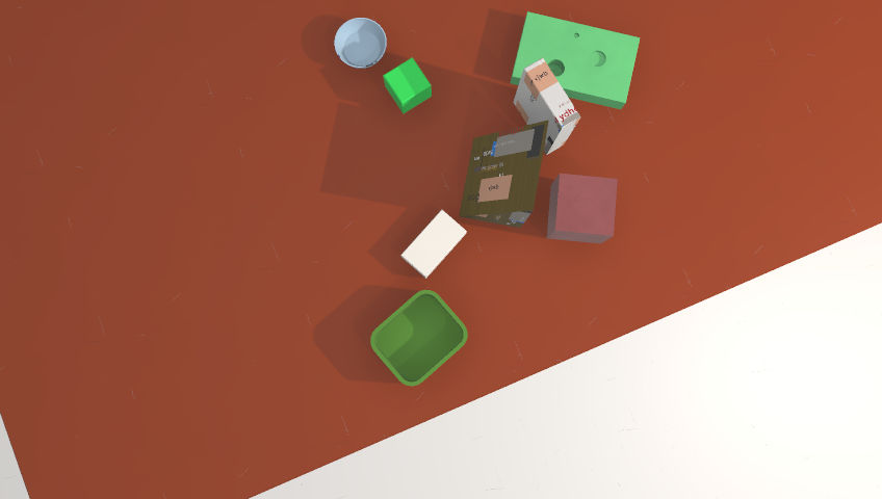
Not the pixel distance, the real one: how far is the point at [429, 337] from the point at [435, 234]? 104 millimetres
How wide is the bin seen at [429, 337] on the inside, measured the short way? 61 millimetres
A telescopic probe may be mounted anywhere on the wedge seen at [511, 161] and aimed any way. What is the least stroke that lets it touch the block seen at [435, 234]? 8 millimetres
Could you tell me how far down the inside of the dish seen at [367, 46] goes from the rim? 15 millimetres
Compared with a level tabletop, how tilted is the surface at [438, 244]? 0°
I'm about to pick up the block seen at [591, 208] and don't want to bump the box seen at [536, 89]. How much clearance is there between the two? 33 millimetres
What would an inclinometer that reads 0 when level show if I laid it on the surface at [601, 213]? 0°
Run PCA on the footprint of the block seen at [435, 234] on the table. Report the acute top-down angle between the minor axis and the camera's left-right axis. 40°
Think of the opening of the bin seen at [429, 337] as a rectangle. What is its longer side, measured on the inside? 75 millimetres
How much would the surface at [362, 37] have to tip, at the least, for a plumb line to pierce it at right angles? 0°
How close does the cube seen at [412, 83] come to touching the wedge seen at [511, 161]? 63 millimetres
